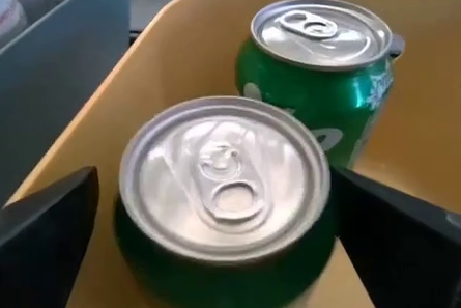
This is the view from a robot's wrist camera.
- How far away from the viewer does the green soda can near (x=225, y=172) sit in cm? Format: JSON
- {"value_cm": 9.4}
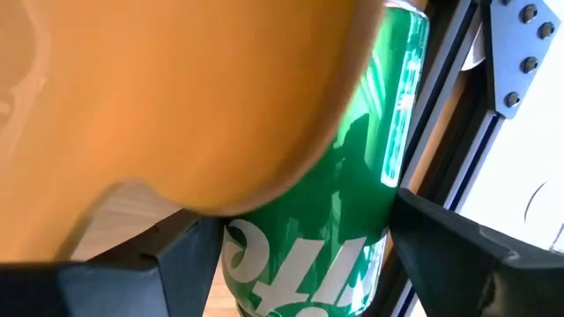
- How far away from the viewer does the green soda can near (x=326, y=202) sit in cm? Format: JSON
- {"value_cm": 8.1}
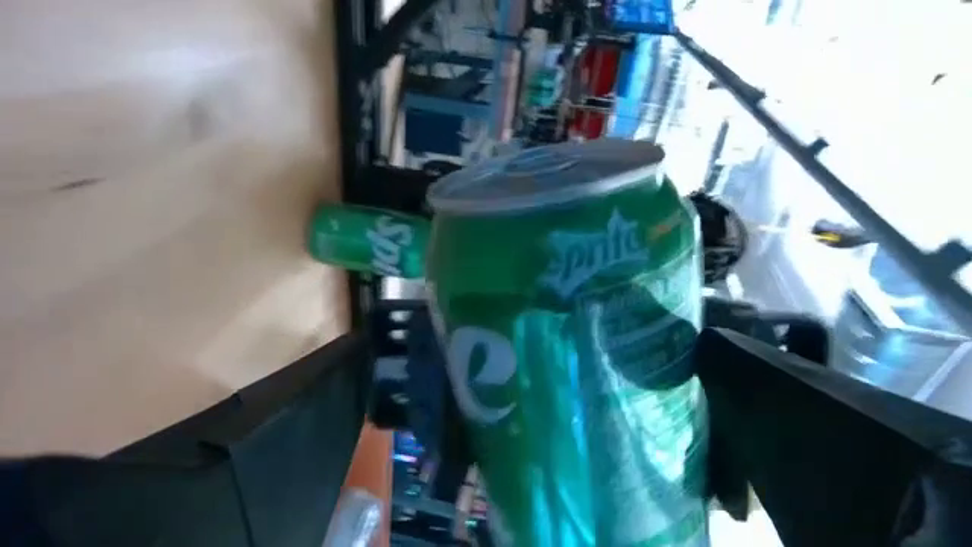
- How far away from the viewer does the can near (x=565, y=353) sit in cm? Format: JSON
- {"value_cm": 9.0}
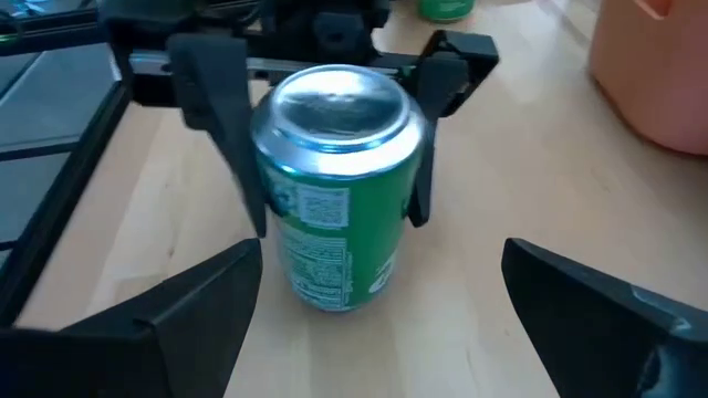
- How far away from the viewer does the can near (x=336, y=210) sit in cm? Format: JSON
- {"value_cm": 12.8}
